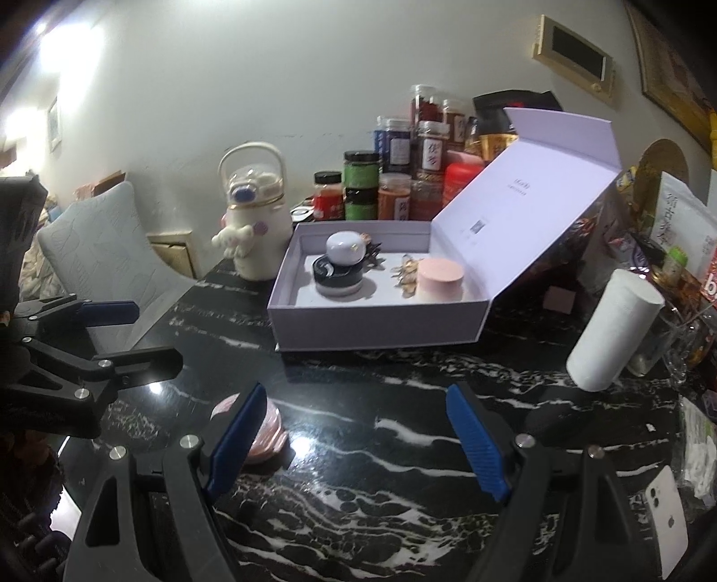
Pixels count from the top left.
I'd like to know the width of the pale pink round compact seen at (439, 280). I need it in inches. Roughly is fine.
2 inches
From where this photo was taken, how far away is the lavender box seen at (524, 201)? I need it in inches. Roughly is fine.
11 inches
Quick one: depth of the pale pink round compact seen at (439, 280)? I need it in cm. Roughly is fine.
26 centimeters
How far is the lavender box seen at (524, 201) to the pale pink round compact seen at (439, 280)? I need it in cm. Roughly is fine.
16 centimeters
